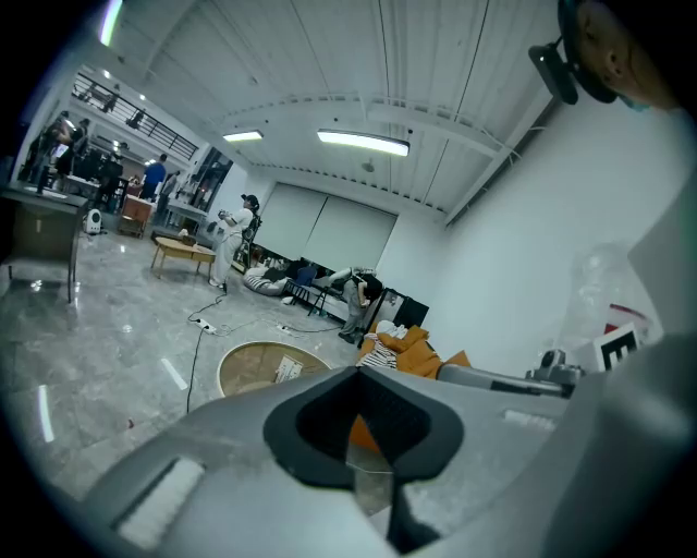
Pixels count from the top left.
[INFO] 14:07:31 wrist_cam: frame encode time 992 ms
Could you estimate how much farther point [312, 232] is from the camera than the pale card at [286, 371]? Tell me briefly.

by 9.5 feet

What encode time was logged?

992 ms

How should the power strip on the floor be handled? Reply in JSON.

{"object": "power strip", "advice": "Keep it dry, and unplug it before moving it; don't pull it by the cord."}

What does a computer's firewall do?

It monitors network traffic and blocks connections that break its security rules.

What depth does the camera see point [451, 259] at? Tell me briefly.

Roughly 7.0 feet from the viewpoint.

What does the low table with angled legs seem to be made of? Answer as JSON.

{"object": "low table", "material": "wood"}

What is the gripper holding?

Nothing clearly visible

